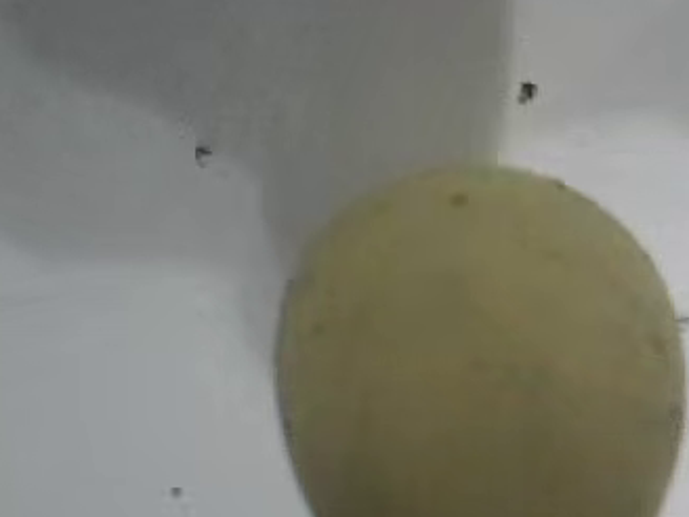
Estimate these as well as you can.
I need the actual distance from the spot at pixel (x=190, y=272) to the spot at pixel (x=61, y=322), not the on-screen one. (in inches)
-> 0.8 inches
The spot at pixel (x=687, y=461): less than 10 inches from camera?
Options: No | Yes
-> Yes
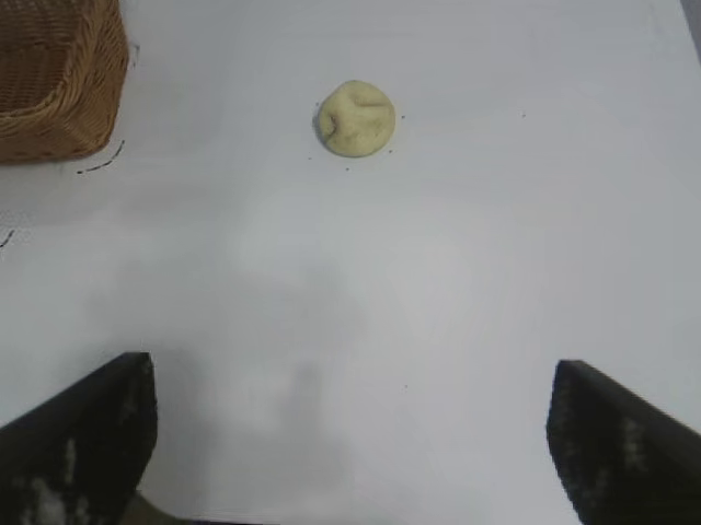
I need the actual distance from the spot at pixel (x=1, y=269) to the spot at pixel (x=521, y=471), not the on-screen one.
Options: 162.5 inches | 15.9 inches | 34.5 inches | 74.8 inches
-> 15.9 inches
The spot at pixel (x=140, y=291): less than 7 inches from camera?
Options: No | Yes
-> No
